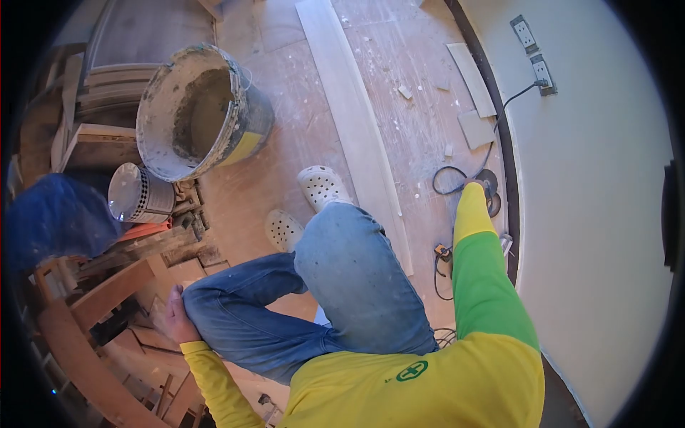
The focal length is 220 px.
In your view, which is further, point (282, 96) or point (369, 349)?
point (282, 96)

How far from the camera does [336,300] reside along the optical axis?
23.5cm

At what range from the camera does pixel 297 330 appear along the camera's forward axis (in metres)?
0.434

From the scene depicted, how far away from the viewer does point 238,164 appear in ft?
2.209

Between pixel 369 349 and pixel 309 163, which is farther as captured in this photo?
pixel 309 163

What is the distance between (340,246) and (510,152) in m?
0.706

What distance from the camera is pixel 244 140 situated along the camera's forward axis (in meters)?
0.473

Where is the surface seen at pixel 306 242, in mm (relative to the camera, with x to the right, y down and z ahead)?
(-41, 29, 240)

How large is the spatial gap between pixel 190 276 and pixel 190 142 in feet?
1.928

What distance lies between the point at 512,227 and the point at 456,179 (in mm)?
335

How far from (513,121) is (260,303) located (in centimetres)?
92.7

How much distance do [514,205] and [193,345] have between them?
1.005m

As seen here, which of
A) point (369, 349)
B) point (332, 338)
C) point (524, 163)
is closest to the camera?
point (369, 349)

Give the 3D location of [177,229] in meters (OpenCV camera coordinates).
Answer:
(-0.594, 0.051, 0.626)

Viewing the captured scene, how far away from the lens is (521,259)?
2.143 feet

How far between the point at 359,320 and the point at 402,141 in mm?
560

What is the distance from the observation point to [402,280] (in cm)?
27.0

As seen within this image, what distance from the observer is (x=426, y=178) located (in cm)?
67.2

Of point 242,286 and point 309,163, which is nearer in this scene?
point 242,286

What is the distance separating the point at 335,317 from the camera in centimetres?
26.9

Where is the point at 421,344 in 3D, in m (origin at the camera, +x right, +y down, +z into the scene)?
(0.136, 0.228, 0.325)

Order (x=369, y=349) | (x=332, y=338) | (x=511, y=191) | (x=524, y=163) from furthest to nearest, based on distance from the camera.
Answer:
(x=511, y=191)
(x=524, y=163)
(x=332, y=338)
(x=369, y=349)

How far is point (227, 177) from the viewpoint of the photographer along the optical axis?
67.5cm
